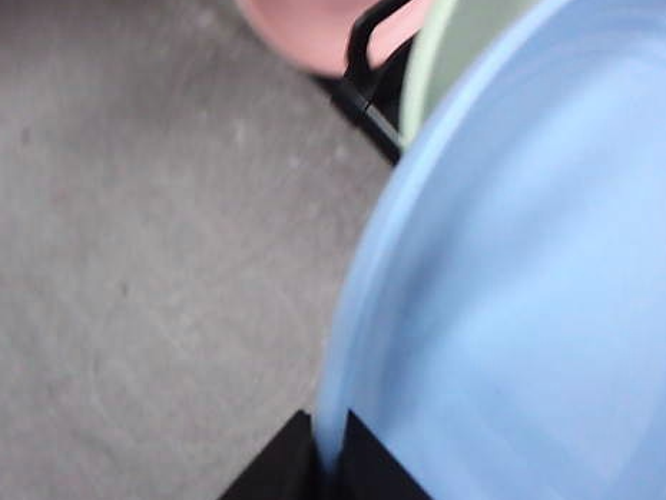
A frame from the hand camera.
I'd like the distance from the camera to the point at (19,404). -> 343 mm.
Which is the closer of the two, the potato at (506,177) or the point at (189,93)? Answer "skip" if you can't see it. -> skip
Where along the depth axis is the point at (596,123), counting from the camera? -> 147 mm.
